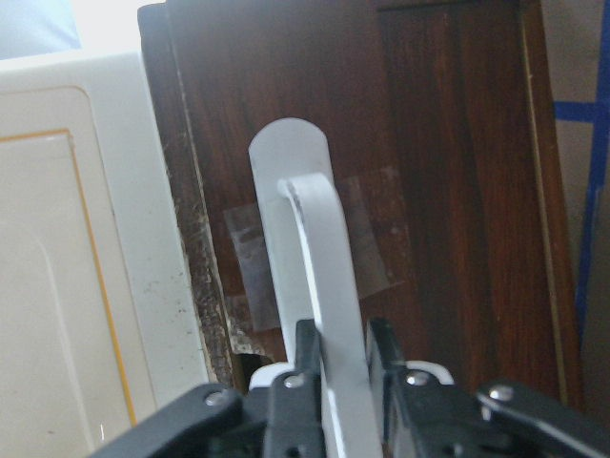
Point (41,298) or the white bar handle at (319,238), which one's closer? Answer: the white bar handle at (319,238)
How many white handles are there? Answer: One
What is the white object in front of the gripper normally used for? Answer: Pulling a door open
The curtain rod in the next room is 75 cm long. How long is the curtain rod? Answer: 75 cm
I'd like to know the distance between point (41,298) and the white bar handle at (319,238). Answer in cm. Answer: 14.8 cm
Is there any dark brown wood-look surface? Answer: Yes, there is
